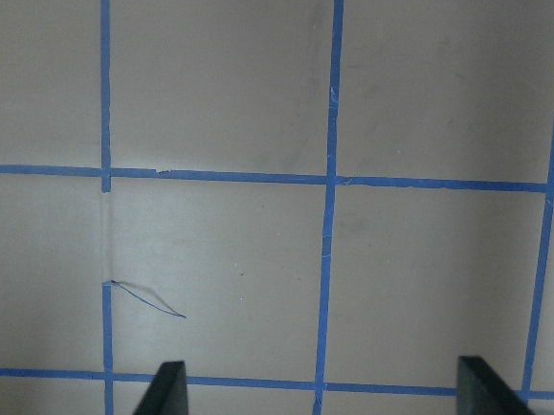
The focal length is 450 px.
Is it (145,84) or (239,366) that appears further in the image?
(239,366)

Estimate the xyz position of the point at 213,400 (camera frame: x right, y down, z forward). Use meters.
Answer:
(-0.074, 0.227, 0.525)

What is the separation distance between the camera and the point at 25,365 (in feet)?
1.731

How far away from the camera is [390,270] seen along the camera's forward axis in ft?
1.628

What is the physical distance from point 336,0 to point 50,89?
318mm

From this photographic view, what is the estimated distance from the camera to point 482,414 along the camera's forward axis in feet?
0.409

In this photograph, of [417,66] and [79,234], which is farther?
[79,234]

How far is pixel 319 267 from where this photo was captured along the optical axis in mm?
499

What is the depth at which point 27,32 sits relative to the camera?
0.475 metres

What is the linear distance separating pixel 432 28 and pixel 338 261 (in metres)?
0.267

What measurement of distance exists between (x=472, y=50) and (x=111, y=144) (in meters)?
0.397

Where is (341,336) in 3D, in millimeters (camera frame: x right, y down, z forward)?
(74, 148, 509)

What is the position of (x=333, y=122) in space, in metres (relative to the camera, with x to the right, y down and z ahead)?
(0.061, -0.091, 0.476)

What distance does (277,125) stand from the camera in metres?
0.479

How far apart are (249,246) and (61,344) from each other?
0.820 ft

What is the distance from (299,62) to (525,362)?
1.394 feet

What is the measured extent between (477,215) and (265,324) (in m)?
0.266

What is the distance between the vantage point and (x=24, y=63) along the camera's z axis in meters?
0.479

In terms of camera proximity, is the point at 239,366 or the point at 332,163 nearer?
the point at 332,163

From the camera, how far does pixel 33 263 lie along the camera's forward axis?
0.510 meters

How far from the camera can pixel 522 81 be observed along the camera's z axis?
1.519 feet
